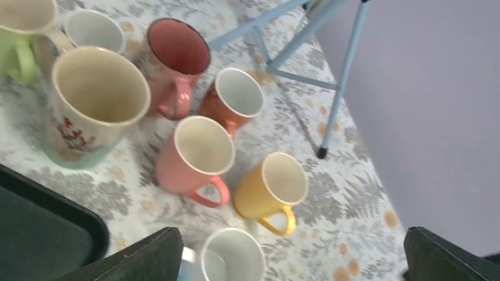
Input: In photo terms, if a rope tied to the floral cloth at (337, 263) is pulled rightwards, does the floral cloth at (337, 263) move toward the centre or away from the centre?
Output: away from the centre
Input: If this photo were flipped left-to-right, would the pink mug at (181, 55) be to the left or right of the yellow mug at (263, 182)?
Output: right
